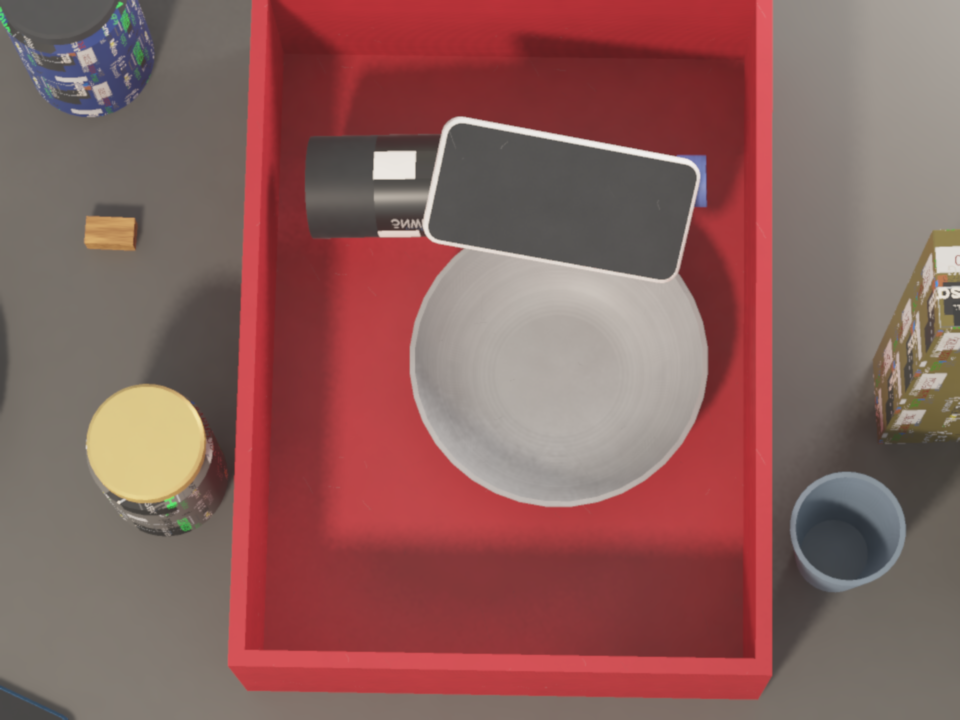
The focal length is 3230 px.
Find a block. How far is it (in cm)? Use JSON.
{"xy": [110, 233], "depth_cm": 194.8}
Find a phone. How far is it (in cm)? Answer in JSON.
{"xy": [560, 200], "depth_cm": 184.8}
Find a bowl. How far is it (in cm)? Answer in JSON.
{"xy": [556, 375], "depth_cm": 193.2}
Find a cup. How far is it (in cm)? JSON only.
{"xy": [846, 531], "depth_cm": 191.1}
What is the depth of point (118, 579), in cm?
191.8
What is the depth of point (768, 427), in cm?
180.8
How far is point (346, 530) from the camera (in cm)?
191.8
